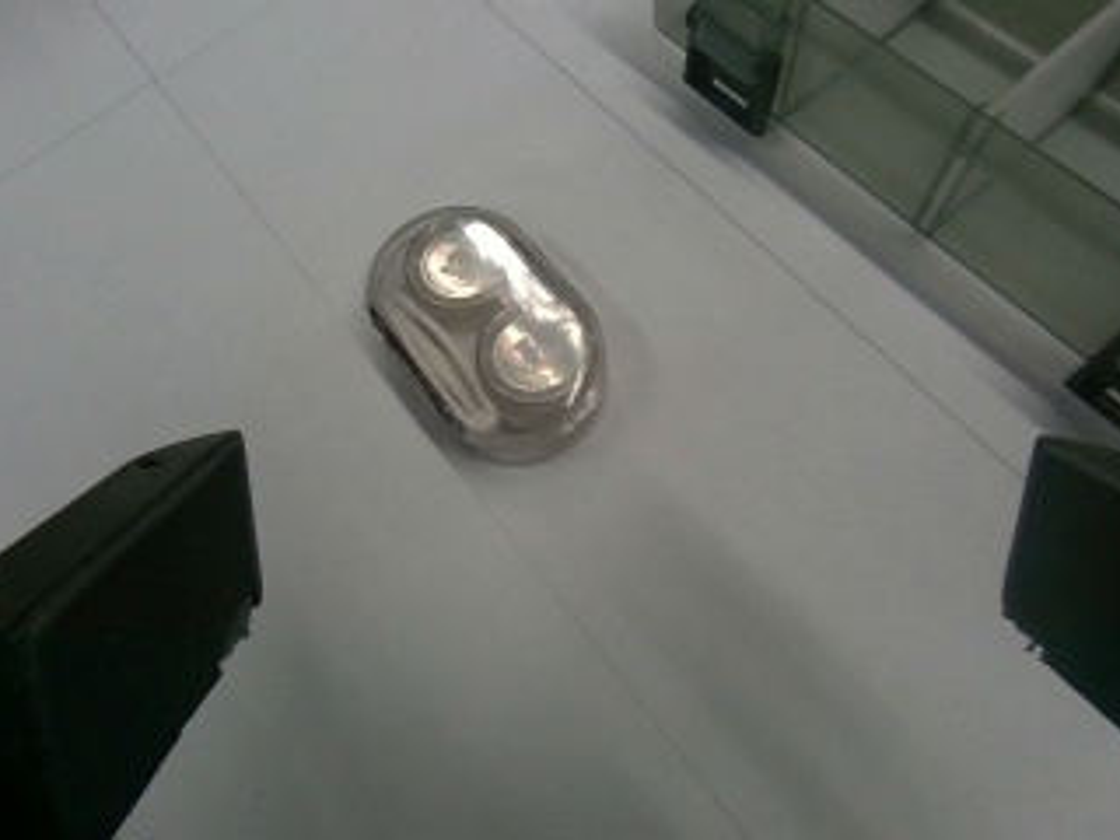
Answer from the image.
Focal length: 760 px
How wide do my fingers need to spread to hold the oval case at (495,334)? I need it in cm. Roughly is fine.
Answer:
4 cm wide.
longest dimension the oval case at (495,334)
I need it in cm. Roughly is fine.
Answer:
6 cm or so.
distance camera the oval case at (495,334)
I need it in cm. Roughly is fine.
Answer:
Roughly 17 cm from the viewpoint.
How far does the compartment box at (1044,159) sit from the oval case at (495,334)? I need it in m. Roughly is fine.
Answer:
Close to 0.11 m.
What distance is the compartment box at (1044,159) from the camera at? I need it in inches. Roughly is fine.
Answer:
About 5 in.
